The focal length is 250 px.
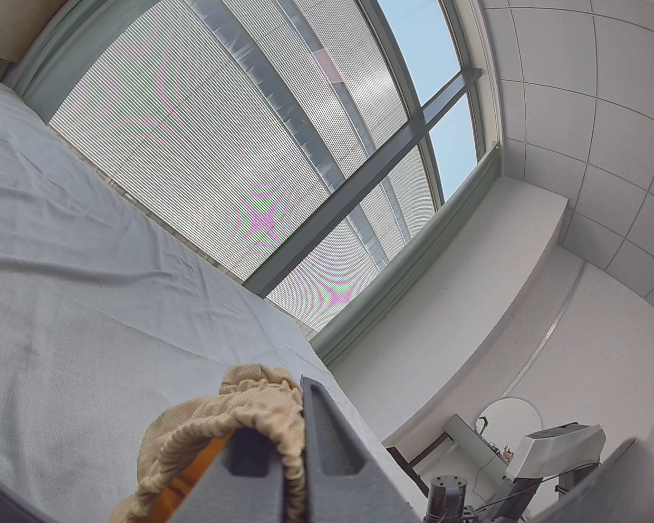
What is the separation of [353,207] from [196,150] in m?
0.953

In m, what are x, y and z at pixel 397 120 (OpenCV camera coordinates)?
(0.518, -0.981, 1.571)

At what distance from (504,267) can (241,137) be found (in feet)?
7.304

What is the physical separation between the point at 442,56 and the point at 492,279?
186.3cm

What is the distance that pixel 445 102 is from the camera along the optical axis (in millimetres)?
1594

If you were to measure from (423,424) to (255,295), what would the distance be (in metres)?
2.042

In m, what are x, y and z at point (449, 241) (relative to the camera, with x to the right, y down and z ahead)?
(1.160, -0.182, 2.236)

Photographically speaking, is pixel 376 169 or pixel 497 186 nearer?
pixel 376 169

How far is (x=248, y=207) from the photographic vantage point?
4.099 ft

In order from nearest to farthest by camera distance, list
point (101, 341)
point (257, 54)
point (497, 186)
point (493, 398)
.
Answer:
point (101, 341) → point (257, 54) → point (493, 398) → point (497, 186)

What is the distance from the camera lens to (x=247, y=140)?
106.7 cm

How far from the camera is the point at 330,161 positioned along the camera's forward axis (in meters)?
1.414

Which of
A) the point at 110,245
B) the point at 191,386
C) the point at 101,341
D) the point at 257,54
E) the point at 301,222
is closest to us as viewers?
the point at 101,341

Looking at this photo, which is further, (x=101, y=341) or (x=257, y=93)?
(x=257, y=93)

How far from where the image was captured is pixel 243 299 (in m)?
1.079

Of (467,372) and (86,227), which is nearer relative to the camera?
(86,227)

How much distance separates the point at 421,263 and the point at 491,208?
1032 millimetres

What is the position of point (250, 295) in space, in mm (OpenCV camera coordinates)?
(-395, 180, 1238)

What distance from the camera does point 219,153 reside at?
3.333 ft

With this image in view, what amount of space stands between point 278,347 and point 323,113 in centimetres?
121.7

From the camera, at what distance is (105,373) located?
24.8cm

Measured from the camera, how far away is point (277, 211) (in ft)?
4.493

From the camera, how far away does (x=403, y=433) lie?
6.246 feet
